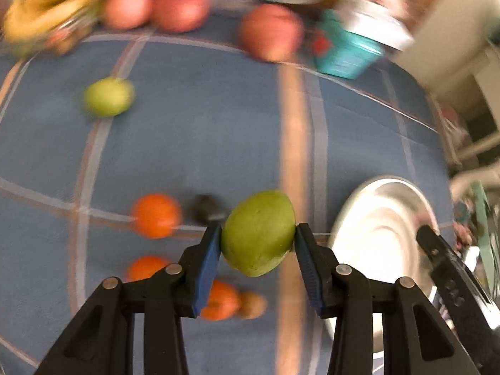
If the green fruit @ <256, 238> had been mistakenly moved to exactly where the orange @ <158, 215> is, which way would it need to go back in the image, right or left?

right

Adding atmospheric haze in post, where far objects fade toward gray, which of the green fruit @ <256, 238> or the orange @ <158, 215> would fade more toward gray?

the orange

If the green fruit @ <256, 238> were pushed straight toward the orange @ <158, 215>, which way would it move from the camera's view, left or right?

left

If both were the same real size, which would look bigger in the photo: the orange @ <158, 215> or the green fruit @ <256, 238>?

the green fruit

